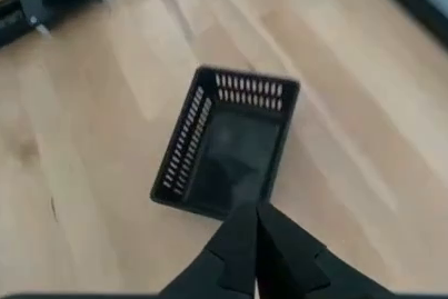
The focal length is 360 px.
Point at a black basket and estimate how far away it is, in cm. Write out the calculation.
Location: (216, 176)
Edge pixels: (204, 215), (244, 73)
Apparent span = √((244 - 204)² + (215 - 73)²) = 148 px
True span ≈ 15.8 cm
Depth = focal length · true span / apparent span = 360 · 15.8 / 148 = 38.4 cm
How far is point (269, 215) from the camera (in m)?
0.088
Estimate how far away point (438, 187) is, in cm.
35.3
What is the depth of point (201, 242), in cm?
37.5
